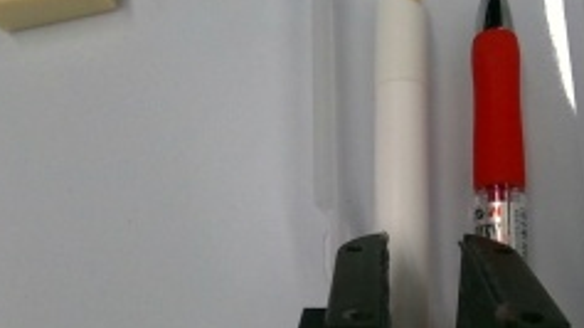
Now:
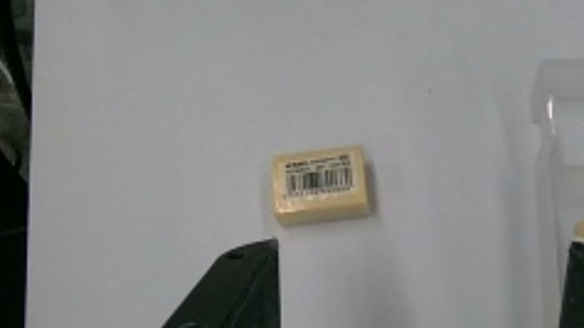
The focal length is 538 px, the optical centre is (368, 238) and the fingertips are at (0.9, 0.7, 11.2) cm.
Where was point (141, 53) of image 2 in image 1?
out of view
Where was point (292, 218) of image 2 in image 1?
[11, 18]
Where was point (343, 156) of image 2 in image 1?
out of view
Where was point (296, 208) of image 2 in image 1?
out of view
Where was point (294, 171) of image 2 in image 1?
out of view
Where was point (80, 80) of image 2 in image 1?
out of view
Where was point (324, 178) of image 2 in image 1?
out of view
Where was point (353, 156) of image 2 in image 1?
out of view
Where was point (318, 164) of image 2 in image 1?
out of view
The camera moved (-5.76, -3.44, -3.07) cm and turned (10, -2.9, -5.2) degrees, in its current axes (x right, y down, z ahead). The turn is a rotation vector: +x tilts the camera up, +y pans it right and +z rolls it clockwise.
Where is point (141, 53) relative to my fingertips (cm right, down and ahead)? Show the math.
Same point in image 1: out of view, so can't triangulate
Estimated depth ≈ 22.8 cm
Right of the camera = (x - centre x) × depth / focal length = (141 - 368) × 22.8 / 538 = -9.6 cm
Down from the camera = (y - centre y) × depth / focal length = (53 - 238) × 22.8 / 538 = -7.8 cm
Offset = (right, down, depth) - fingertips = (-9.6, -7.8, 22.8) - (0.9, 0.7, 11.2) = (-10.5, -8.5, 11.6) cm
Between the fingers? no
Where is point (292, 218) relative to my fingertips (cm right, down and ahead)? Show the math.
Same point in image 1: (11, 18)
Lens distortion: small
Corrected for the turn = (11, 18) rotated by (-10, 2.9, 5.2) degrees = (83, 99)
Parallax in x = 83 - 292 = -209 px
Pixels from centre = 83 - 368 = -285 px
Depth = (focal length × move right - pixels from centre × move ahead) / parallax = (538 × (-5.76) - (-285) × (-3.07)) / (-209) = (-3098.88 - 874.95) / (-209) = -3973.83 / (-209) = 19.0 cm
Right of the camera = (x - centre x) × depth / focal length = (292 - 368) × 19.0 / 538 = -2.7 cm
Down from the camera = (y - centre y) × depth / focal length = (218 - 238) × 19.0 / 538 = -0.7 cm
Offset = (right, down, depth) - fingertips = (-2.7, -0.7, 19.0) - (0.9, 0.7, 11.2) = (-3.6, -1.4, 7.8) cm
Between the fingers? no
